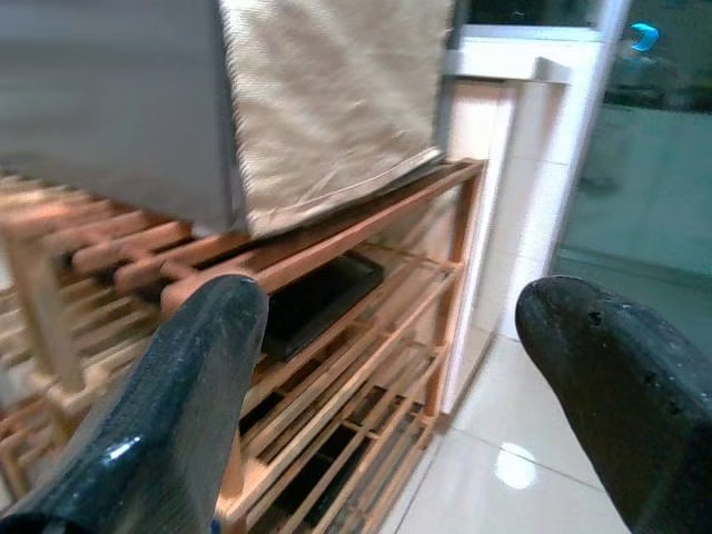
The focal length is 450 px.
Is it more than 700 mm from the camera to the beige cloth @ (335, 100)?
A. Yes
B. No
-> B.
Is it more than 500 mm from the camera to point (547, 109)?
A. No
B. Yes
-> B.
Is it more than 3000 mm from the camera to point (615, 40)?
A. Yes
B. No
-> B.
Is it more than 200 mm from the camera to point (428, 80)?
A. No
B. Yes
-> B.
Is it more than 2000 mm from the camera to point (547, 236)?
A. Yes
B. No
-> B.
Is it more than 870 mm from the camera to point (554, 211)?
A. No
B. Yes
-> B.
